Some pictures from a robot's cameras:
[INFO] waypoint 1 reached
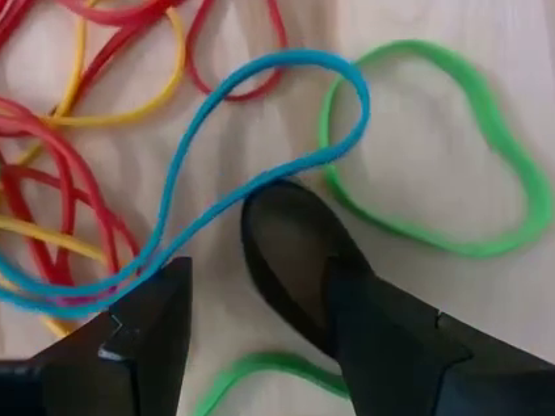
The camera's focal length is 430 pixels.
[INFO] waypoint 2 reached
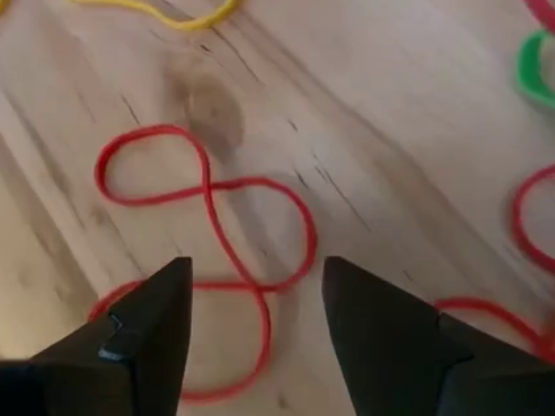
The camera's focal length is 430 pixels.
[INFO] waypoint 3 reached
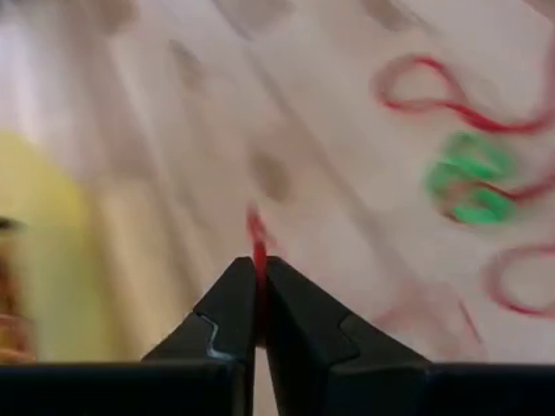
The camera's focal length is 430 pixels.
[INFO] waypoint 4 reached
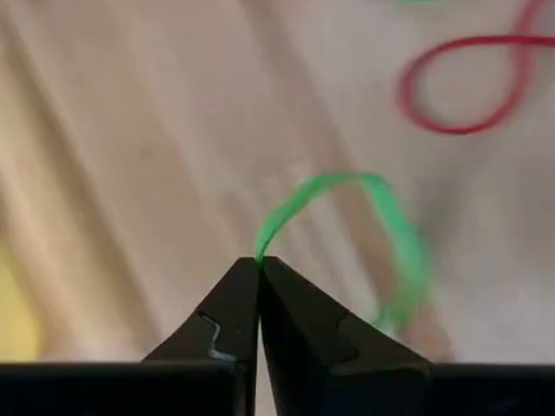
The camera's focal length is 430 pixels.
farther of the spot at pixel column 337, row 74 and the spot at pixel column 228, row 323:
the spot at pixel column 337, row 74
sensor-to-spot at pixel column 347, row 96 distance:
0.134 meters
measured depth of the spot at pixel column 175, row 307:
0.161 meters
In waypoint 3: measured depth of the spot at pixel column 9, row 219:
0.290 meters
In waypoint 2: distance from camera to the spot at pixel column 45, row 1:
0.149 meters
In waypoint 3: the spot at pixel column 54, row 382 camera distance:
0.033 meters
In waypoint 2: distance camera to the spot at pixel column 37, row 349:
0.133 meters
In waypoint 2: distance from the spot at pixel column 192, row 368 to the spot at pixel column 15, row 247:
0.077 meters
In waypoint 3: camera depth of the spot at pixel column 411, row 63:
0.233 meters
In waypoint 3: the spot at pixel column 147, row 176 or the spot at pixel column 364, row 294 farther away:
the spot at pixel column 147, row 176
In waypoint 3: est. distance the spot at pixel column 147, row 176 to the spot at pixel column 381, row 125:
0.147 meters
